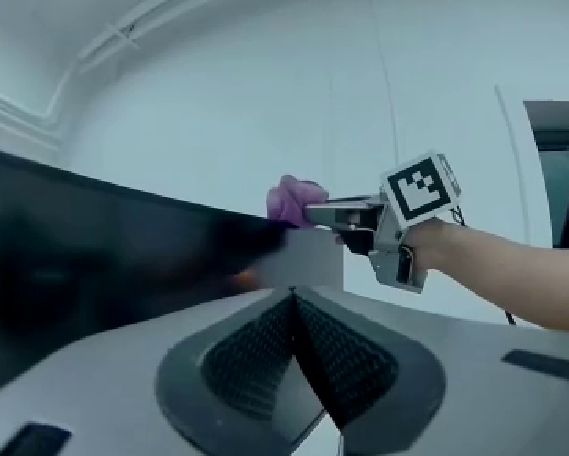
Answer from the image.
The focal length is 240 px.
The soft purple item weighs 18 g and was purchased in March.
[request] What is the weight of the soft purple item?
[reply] 18 g
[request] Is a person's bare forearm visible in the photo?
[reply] Yes, a bare forearm is visible on the right side.
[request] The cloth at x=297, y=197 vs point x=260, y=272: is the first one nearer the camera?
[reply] no
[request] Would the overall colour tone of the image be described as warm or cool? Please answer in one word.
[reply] Cool
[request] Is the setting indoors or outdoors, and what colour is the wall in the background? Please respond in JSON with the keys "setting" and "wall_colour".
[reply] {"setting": "indoors", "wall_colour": "white"}
